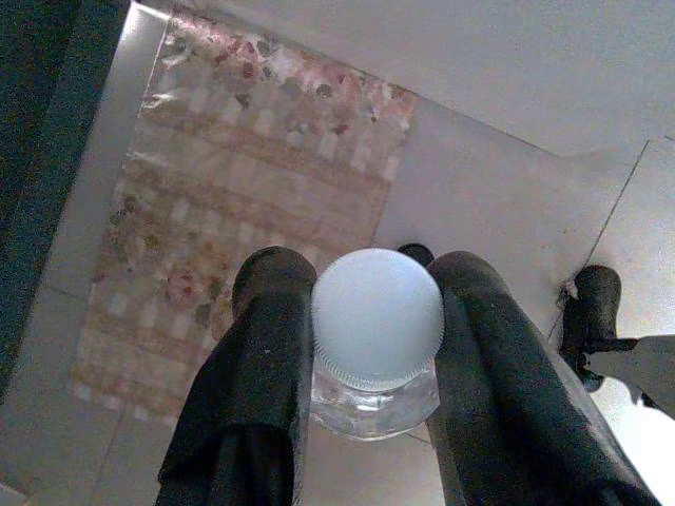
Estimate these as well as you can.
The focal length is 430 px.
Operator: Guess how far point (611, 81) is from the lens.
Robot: About 0.374 meters.
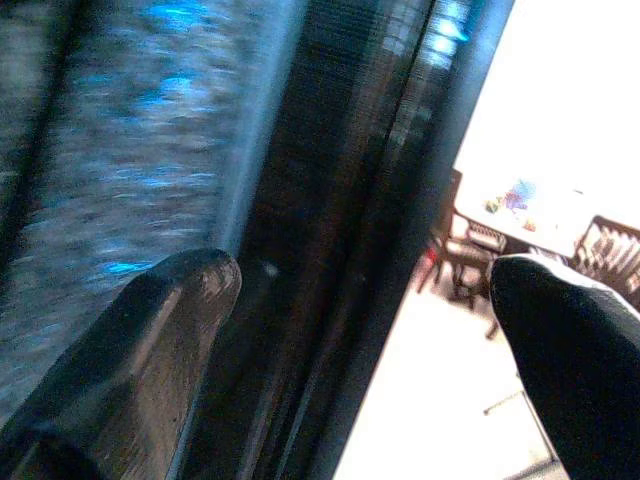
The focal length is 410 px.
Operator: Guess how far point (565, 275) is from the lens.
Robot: About 0.079 meters.
